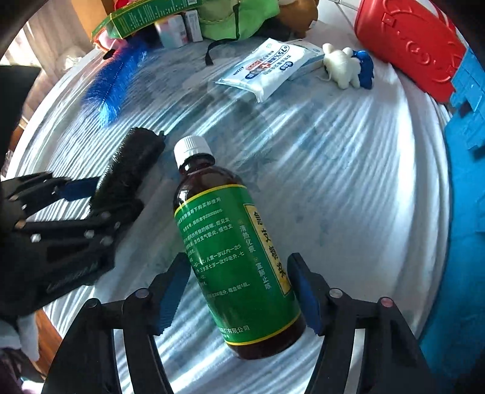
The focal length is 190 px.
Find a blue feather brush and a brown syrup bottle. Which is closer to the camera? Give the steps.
Blue feather brush: pixel (112, 81), depth ≈ 17.5 cm
Brown syrup bottle: pixel (233, 251), depth ≈ 9.1 cm
Comparison: 9.1 < 17.5
Closer: brown syrup bottle
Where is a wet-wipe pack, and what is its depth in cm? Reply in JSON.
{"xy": [263, 70], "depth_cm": 16.7}
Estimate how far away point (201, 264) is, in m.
0.095
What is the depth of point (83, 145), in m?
0.189
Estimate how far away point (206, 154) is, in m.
0.128
